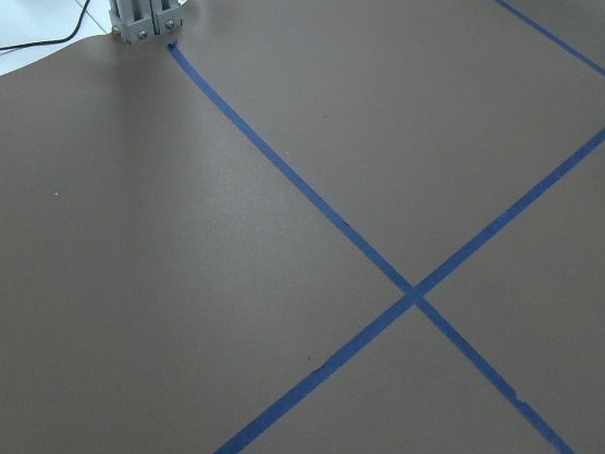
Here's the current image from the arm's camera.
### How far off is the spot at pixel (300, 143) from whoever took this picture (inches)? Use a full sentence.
The distance between the lens and the spot at pixel (300, 143) is 18.7 inches.

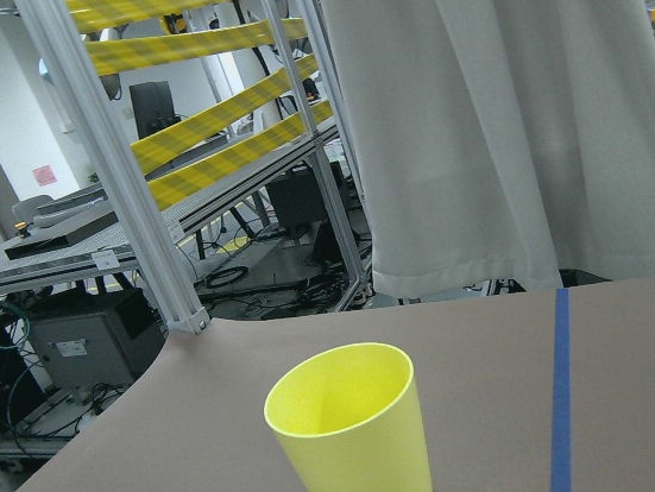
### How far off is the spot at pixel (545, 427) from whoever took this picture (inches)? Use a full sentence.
The distance between the lens and the spot at pixel (545, 427) is 12.9 inches.

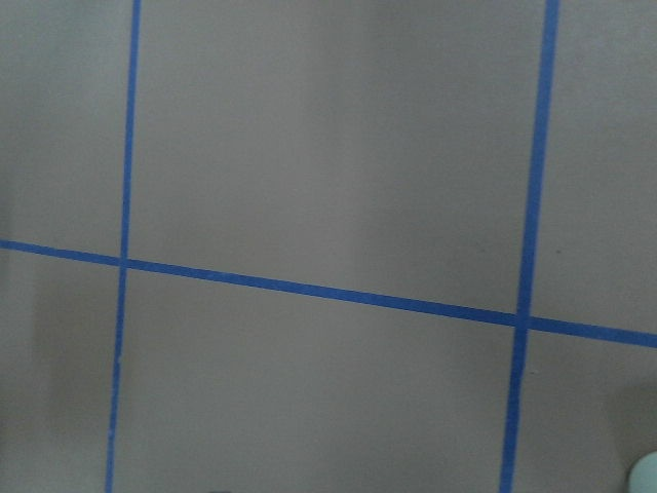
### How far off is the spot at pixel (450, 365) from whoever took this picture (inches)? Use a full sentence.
The distance between the lens and the spot at pixel (450, 365) is 15.4 inches.

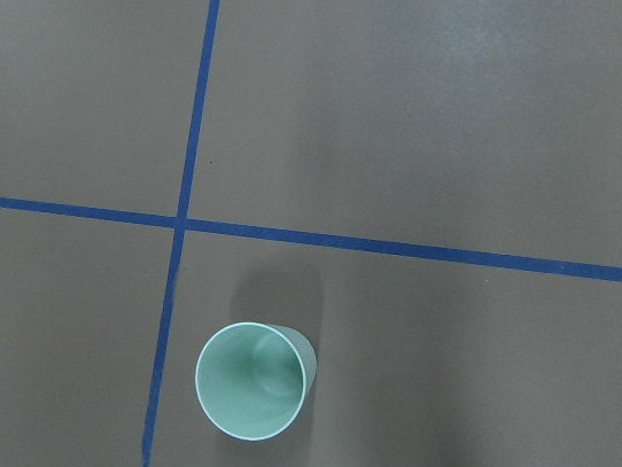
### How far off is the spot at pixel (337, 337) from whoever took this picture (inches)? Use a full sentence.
The distance between the lens and the spot at pixel (337, 337) is 16.9 inches.

